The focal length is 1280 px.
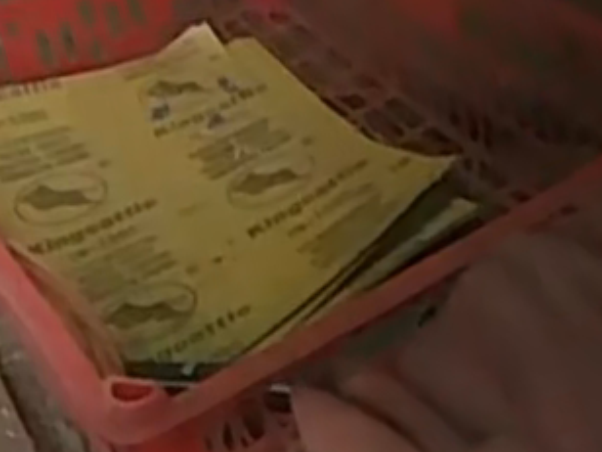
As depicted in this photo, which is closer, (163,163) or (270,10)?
(163,163)

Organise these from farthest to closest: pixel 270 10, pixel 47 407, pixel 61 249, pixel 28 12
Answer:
pixel 270 10 > pixel 28 12 > pixel 61 249 > pixel 47 407

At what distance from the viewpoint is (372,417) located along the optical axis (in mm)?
313

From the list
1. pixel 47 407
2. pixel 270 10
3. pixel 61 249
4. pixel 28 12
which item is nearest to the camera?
pixel 47 407

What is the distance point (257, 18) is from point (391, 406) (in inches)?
25.03

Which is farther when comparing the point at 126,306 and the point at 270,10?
the point at 270,10

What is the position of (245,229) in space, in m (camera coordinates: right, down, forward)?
(-0.033, 0.002, 0.759)

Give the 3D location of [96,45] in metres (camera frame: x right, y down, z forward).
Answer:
(-0.139, -0.123, 0.865)

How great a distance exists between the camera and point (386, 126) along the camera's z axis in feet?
2.65

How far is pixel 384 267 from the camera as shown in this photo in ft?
2.27

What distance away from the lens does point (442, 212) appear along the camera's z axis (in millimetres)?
719

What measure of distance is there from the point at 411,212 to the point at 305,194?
80 mm

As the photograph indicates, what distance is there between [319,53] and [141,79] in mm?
124

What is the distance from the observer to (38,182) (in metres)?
0.79

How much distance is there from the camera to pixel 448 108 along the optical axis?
2.587 ft

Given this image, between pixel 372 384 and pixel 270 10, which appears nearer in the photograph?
pixel 372 384

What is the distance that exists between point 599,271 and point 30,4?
22.83 inches

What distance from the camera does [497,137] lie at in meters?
0.77

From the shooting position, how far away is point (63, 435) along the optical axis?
0.67 meters

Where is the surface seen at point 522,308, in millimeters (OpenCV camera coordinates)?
(56, 21, 331)

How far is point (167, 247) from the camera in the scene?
2.488ft

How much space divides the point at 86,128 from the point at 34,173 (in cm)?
5.2

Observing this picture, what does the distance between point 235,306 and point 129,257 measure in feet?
0.28
